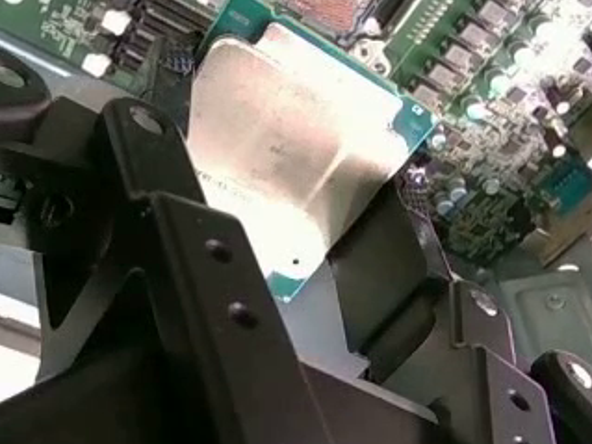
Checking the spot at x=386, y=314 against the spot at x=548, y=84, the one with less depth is the spot at x=386, y=314.
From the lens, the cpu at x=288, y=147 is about 0.152 m away.
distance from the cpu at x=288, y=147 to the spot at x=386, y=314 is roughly 0.039 m
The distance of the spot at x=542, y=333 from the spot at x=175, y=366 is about 0.257 m.
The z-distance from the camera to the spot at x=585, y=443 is 0.117 m.
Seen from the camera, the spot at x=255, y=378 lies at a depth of 0.075 m.
